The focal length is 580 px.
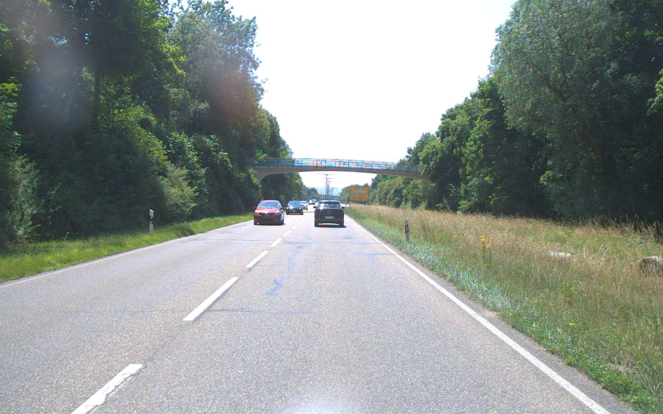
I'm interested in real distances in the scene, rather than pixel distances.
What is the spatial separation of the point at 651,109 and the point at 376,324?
23435 mm

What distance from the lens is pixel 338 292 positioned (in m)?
9.61

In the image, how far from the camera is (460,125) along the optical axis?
6567 centimetres

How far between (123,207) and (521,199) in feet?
111

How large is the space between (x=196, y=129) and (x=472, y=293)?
4516 cm

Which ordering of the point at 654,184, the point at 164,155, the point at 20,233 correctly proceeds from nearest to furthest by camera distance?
the point at 20,233, the point at 164,155, the point at 654,184

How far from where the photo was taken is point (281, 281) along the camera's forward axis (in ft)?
36.1

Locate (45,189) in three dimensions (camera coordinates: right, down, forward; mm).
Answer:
(-10588, -608, 21603)

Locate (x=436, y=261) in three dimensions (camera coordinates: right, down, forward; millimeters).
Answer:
(2437, 1209, 13353)

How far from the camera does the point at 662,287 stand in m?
8.53

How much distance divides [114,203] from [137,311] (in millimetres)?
21377

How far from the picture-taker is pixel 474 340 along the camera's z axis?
21.2 ft

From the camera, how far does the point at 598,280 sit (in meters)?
8.75

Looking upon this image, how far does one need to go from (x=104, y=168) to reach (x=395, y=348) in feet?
78.8

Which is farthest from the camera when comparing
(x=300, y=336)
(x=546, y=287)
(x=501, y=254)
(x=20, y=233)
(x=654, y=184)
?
(x=654, y=184)

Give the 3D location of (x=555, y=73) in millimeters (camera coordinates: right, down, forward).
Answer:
(11588, -6574, 29744)

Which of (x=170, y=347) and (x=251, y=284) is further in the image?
(x=251, y=284)

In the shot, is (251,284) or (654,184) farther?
(654,184)

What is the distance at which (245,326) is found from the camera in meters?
7.12

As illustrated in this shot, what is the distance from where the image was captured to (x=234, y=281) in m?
10.8

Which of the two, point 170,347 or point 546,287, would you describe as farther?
point 546,287

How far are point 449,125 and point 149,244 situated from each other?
60283 mm

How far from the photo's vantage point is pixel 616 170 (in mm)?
32489
